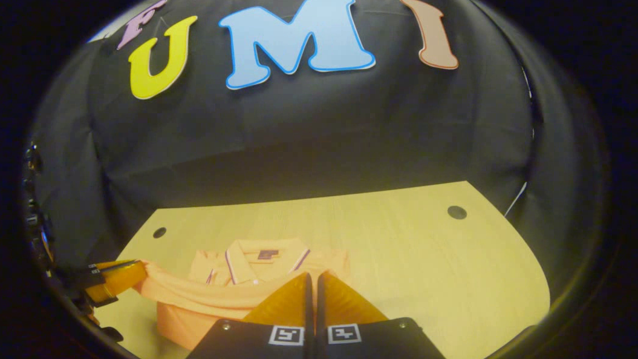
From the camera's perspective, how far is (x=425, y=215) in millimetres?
405

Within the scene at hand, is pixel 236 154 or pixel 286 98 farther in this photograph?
pixel 236 154

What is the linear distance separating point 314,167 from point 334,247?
0.786 ft

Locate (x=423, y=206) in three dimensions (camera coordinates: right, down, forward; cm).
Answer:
(26.6, 7.3, 43.7)

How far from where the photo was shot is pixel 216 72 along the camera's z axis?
0.376 meters

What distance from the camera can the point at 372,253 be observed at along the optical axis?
0.333 meters

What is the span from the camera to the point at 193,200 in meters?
0.549

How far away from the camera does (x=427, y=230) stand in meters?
0.362

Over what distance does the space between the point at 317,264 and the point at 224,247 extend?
222 millimetres

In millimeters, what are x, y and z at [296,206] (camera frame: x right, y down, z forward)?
(-59, 80, 506)

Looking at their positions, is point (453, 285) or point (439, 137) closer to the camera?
point (453, 285)

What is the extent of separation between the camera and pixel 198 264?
0.318 meters

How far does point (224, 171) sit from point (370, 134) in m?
0.413

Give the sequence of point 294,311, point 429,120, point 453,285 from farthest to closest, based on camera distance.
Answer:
point 429,120, point 453,285, point 294,311

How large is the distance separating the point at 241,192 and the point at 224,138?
7.25 inches

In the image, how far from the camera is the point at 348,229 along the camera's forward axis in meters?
0.403

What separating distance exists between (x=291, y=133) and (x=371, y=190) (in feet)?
0.916

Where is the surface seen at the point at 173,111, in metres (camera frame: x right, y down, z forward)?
(-0.422, -0.235, 0.415)

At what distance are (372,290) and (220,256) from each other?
0.313m

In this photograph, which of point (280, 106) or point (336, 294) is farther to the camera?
point (280, 106)

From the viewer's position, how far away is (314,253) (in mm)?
344

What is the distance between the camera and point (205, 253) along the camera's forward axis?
0.351 metres

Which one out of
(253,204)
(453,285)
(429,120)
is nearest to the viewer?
(453,285)
